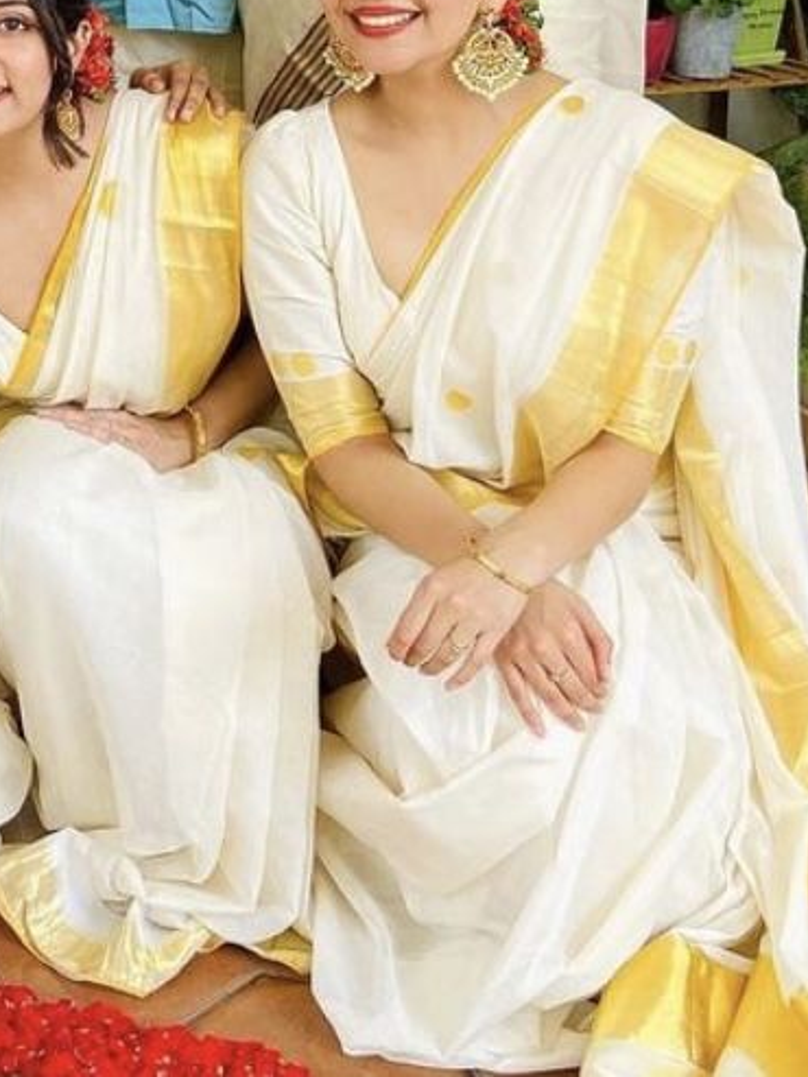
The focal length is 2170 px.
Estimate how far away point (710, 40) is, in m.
3.643
